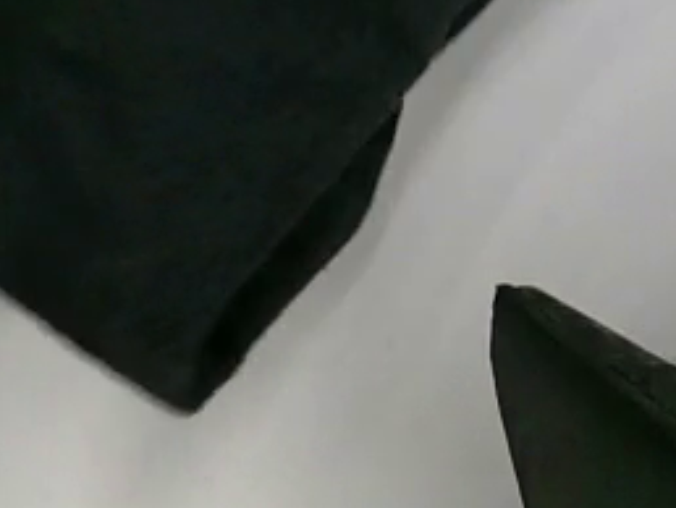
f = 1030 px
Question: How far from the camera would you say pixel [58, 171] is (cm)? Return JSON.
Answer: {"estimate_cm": 20.3}

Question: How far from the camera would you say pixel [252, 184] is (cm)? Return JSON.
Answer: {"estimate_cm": 20.7}

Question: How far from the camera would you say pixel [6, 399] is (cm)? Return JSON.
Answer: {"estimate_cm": 29.3}

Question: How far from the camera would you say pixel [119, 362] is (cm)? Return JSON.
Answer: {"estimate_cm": 21.8}

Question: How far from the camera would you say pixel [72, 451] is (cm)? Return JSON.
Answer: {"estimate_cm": 29.9}

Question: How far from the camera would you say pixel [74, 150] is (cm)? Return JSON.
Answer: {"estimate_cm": 20.2}

